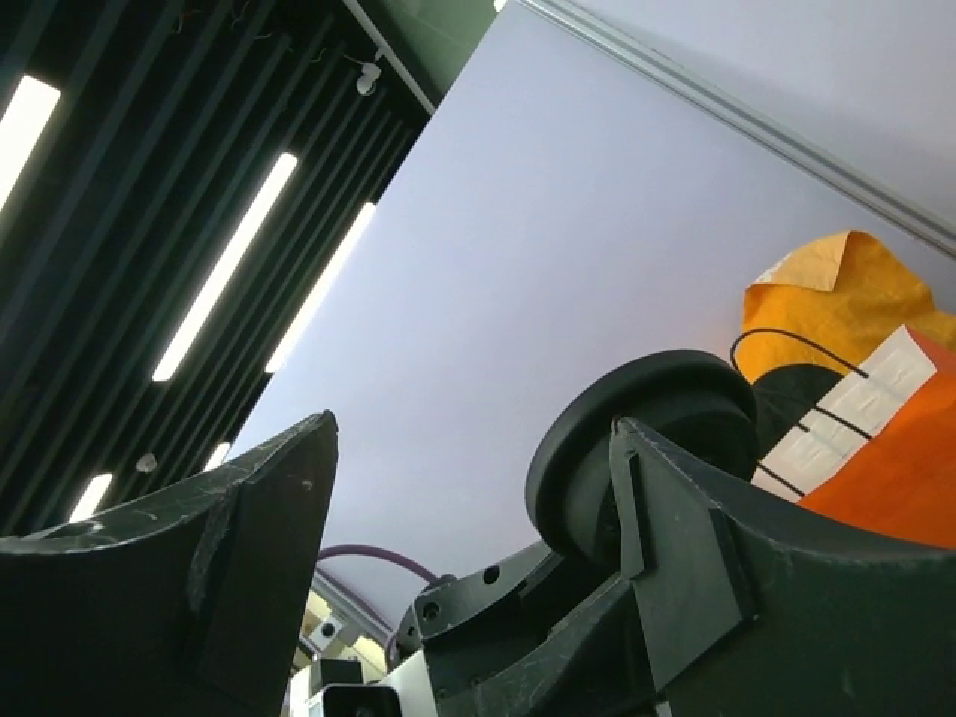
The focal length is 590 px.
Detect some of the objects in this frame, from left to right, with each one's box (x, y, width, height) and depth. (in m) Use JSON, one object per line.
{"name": "white ceiling light", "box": [0, 76, 61, 135], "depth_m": 1.619}
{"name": "white ceiling light", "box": [69, 474, 45, 49], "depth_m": 2.642}
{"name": "white security camera", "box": [356, 63, 26, 33], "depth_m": 2.488}
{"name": "orange fabric", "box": [736, 232, 220, 150], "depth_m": 0.740}
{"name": "orange fabric", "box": [801, 336, 155, 212], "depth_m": 0.437}

